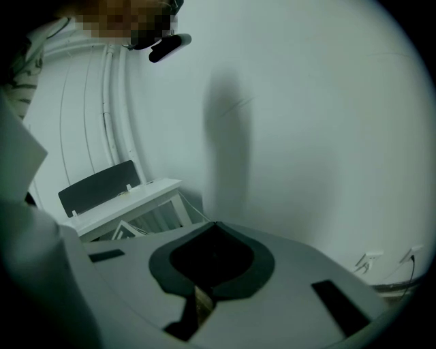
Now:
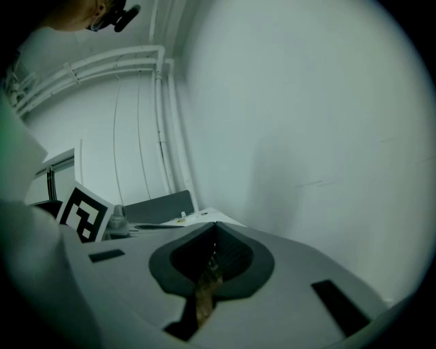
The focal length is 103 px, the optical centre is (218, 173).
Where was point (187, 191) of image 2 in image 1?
[131, 162]
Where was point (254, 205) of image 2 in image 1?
[191, 159]
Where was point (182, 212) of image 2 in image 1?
[128, 185]
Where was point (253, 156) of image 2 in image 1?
[183, 102]
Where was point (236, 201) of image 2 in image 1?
[177, 162]
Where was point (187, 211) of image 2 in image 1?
[133, 183]
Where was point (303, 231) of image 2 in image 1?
[241, 174]
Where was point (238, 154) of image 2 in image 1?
[172, 106]
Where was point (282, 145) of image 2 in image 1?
[203, 78]
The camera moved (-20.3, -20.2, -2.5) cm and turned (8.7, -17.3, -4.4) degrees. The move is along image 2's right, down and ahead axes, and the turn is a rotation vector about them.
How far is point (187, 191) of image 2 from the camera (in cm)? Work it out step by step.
Match in image 1: (131, 162)
Lens distortion: too large to triangulate
Depth by eye ~ 98.1 cm
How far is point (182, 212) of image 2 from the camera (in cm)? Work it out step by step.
Match in image 1: (128, 185)
Lens distortion: too large to triangulate
Depth by eye ~ 93.3 cm
